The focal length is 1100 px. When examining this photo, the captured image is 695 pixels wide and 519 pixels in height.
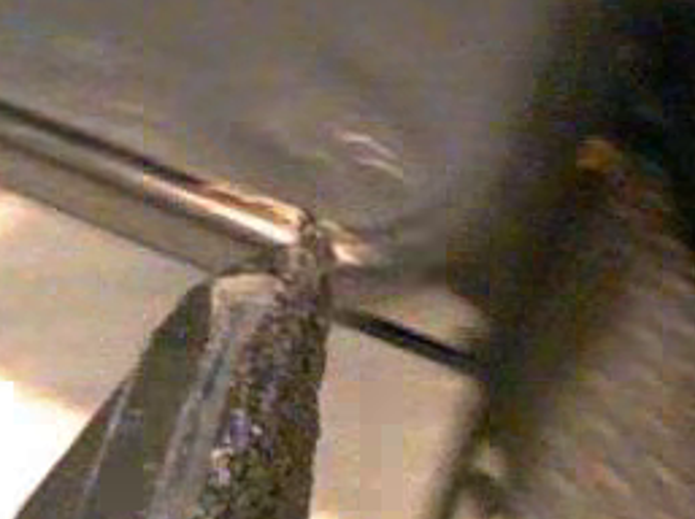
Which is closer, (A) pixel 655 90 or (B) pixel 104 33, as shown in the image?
(B) pixel 104 33

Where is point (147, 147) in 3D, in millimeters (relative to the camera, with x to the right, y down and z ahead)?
(-83, -48, 469)

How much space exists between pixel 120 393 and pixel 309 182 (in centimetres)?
37.7

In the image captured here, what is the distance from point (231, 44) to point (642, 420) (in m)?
0.452

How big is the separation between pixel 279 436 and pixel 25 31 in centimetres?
44.2

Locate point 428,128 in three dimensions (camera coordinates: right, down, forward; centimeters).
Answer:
(3.5, -5.8, 47.8)

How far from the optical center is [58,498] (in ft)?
0.264

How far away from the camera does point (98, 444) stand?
3.26 inches

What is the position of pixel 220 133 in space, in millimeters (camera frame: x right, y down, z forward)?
(-54, -54, 472)

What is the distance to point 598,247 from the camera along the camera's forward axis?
0.859 metres

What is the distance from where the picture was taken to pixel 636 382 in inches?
31.87

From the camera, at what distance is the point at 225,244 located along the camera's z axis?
463mm

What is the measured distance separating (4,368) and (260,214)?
459mm

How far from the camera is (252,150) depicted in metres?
0.468

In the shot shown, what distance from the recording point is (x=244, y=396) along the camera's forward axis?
8.5 centimetres

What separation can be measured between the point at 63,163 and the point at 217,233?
74 millimetres

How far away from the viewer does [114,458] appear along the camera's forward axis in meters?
0.081

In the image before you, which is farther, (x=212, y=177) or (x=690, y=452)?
(x=690, y=452)

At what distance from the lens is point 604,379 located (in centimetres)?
81.0

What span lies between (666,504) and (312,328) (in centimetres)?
71.6
